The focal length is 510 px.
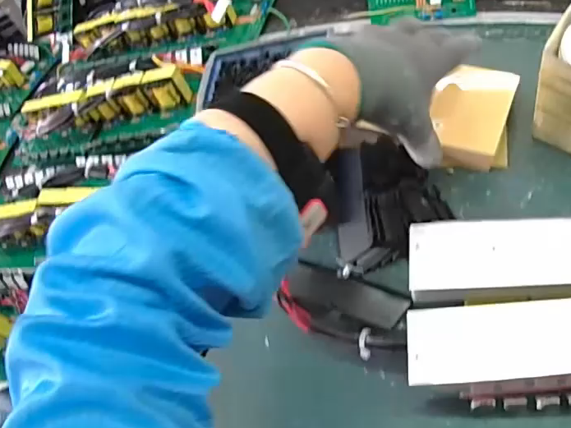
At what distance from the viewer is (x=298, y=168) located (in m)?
0.281

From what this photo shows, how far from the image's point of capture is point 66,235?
0.808 ft

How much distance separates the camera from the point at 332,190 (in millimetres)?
461

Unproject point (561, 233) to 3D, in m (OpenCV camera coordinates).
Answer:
(0.179, 0.010, 0.294)

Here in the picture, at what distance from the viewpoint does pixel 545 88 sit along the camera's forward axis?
0.365 meters

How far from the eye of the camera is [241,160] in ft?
0.801

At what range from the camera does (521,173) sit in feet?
1.369

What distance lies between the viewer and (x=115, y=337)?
0.193 metres

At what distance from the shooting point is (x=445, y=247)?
0.310 metres

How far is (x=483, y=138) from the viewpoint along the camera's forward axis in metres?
0.411
